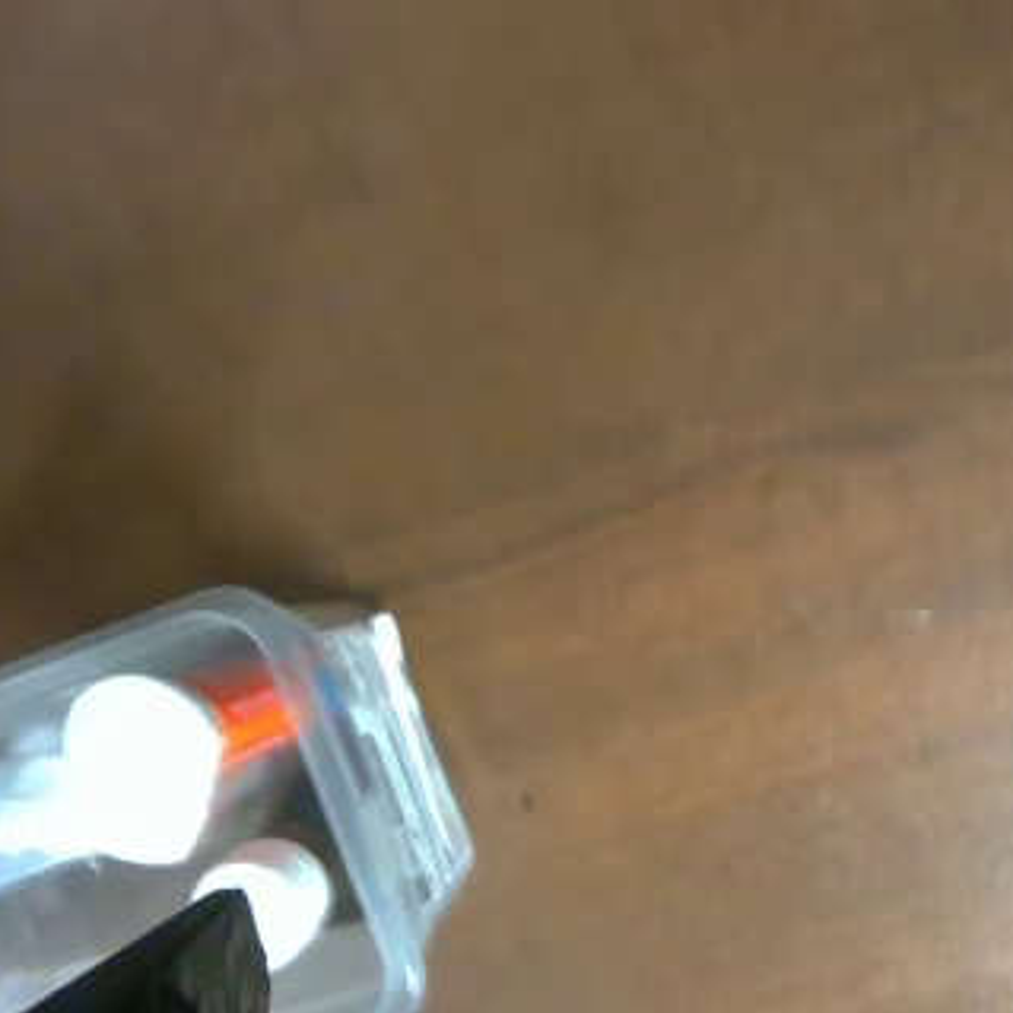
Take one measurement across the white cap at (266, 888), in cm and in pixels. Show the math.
Actual size ~ 3.2 cm
Edge pixels: (229, 853), (317, 936)
Size in pixels = sqrt((317 - 229)**2 + (936 - 853)**2) = 121 px
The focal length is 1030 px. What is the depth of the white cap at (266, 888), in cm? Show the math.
Distance = focal length * actual size / size in pixels = 1030 * 3.2 / 121 = 27.2 cm
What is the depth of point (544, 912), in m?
0.375
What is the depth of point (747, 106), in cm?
34.6
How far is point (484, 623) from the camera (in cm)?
37.0
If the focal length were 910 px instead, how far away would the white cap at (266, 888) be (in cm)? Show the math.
Distance = focal length * actual size / size in pixels = 910 * 3.2 / 121 = 24.1 cm
